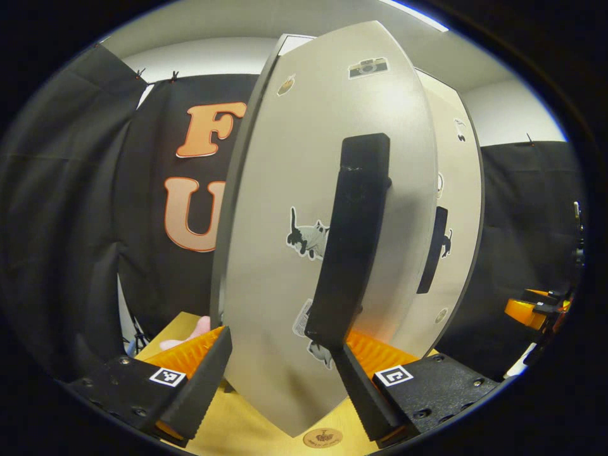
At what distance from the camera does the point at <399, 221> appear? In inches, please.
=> 5 in
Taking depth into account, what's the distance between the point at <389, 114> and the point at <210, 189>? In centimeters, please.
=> 69 cm
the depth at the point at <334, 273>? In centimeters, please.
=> 11 cm
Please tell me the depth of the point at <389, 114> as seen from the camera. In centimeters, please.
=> 12 cm
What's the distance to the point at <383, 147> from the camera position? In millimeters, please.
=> 98 mm
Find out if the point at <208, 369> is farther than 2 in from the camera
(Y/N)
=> Y
